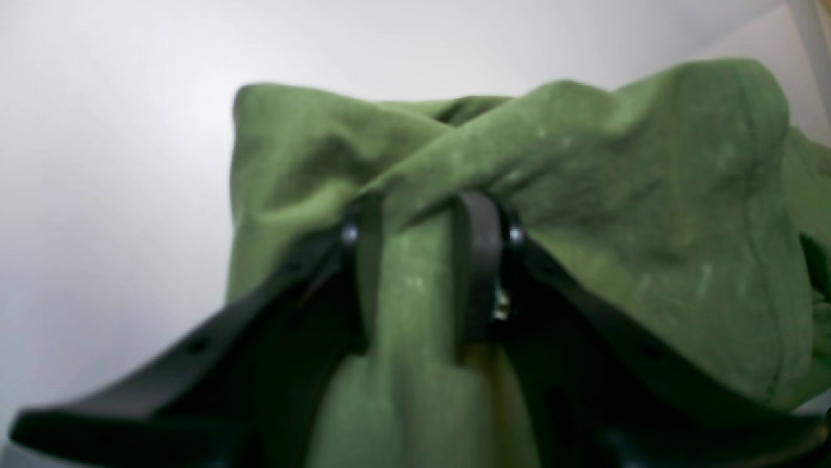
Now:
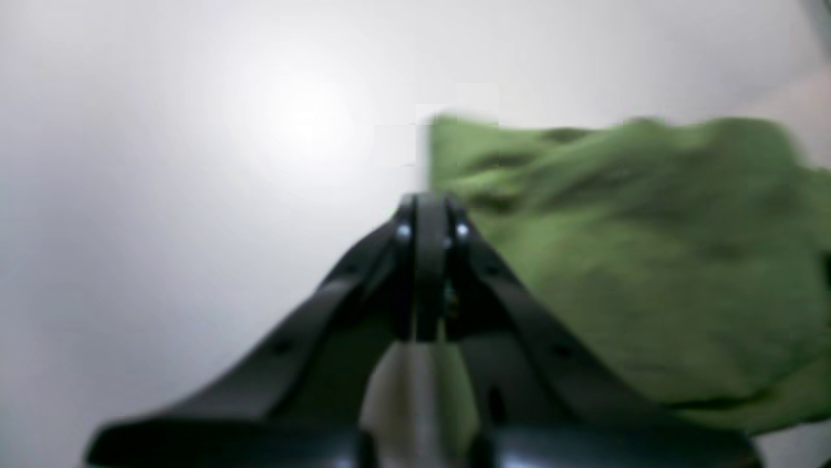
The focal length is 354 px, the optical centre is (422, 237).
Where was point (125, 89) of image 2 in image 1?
out of view
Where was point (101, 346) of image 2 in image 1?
out of view
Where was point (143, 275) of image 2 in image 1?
out of view
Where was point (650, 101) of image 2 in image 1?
[583, 39]
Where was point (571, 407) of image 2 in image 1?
on the gripper
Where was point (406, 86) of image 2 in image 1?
[190, 21]
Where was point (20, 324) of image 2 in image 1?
out of view
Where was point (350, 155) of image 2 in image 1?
[81, 150]
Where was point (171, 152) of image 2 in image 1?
out of view
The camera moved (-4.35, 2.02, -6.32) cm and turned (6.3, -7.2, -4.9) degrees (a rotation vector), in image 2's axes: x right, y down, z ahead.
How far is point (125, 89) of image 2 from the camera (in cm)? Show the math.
In image 1: out of view, so can't triangulate
Depth ≈ 15.0 cm
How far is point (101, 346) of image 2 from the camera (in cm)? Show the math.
In image 1: out of view, so can't triangulate
Depth ≈ 12.9 cm
